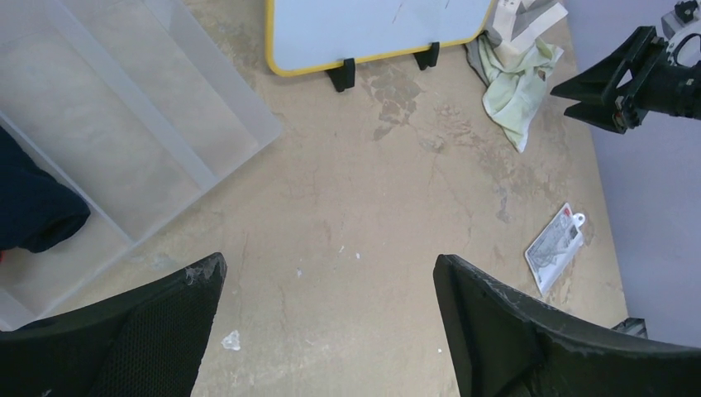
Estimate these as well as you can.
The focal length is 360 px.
Distance from camera to the point at 617,181 minus distance to the point at 235,169: what is it? Round it.
=> Roughly 40 centimetres farther from the camera.
Which one is closer to the lens, the point at 497,304 or the point at 254,139, in this image?
=> The nearer one is the point at 497,304.
camera to the point at 226,107 distance pls
Round it.
=> It's 33 centimetres away.
Where along the depth axis is the point at 269,155, counting from the camera? Round it.
=> Somewhere near 35 centimetres.
What depth does the camera see the point at 206,126 at? Round it.
=> It's 32 centimetres away.
